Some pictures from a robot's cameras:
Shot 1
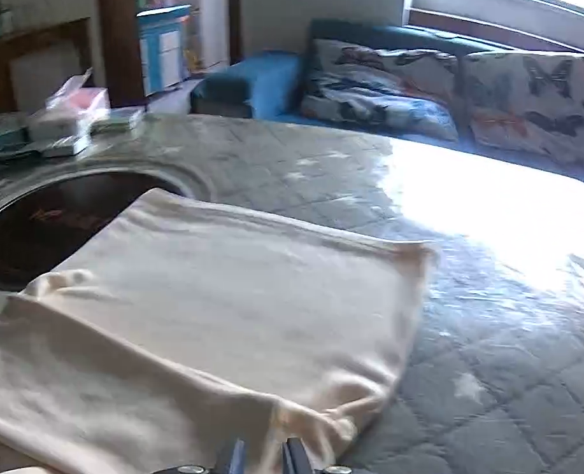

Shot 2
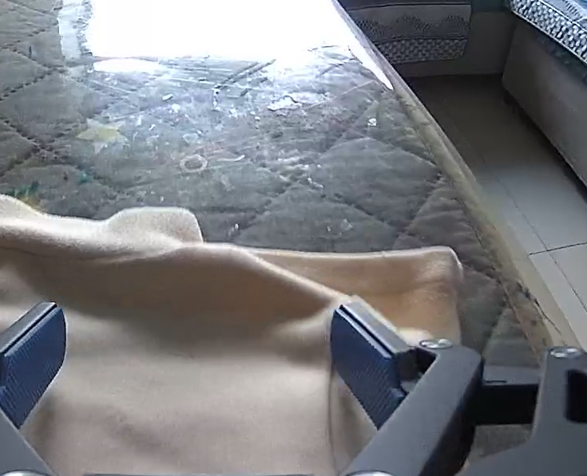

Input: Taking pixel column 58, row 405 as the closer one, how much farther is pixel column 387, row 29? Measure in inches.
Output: 51.5 in
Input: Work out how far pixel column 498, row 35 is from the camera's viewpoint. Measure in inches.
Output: 60.1 in
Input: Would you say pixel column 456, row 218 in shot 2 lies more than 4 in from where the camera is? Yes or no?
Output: yes
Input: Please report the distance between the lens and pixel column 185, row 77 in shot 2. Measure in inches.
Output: 12.5 in
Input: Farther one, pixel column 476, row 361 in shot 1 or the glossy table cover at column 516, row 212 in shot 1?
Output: the glossy table cover at column 516, row 212 in shot 1
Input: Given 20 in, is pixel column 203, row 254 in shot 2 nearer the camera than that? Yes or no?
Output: yes
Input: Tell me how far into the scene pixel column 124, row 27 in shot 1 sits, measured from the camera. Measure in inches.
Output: 97.7 in
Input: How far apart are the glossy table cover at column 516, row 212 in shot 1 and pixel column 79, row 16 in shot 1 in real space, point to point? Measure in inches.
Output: 107.6 in
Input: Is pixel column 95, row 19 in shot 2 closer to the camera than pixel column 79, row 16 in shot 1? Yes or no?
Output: yes
